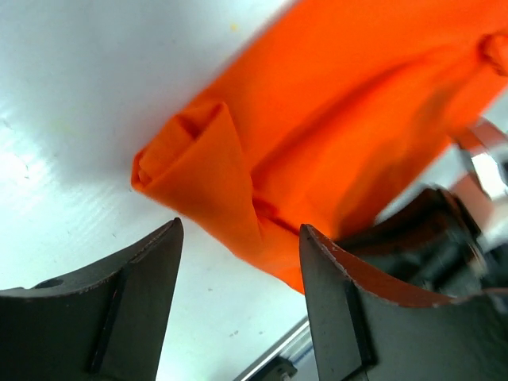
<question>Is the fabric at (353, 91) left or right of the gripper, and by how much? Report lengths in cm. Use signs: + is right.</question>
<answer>7.2</answer>
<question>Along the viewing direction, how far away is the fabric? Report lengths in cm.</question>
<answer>20.7</answer>
